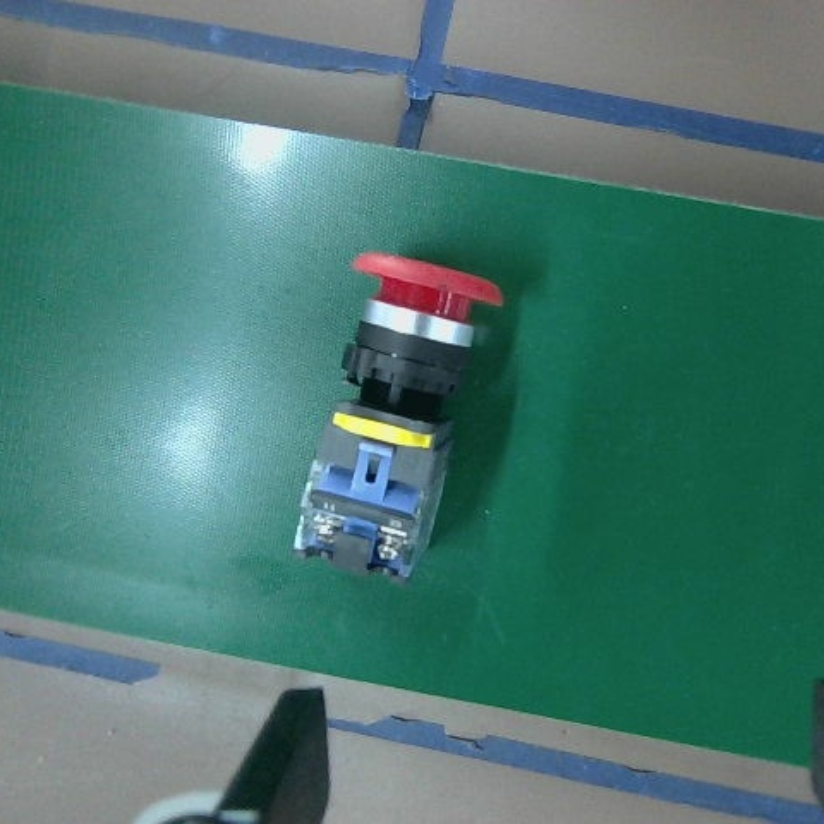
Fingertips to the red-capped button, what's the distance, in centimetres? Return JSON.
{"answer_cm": 10.4}
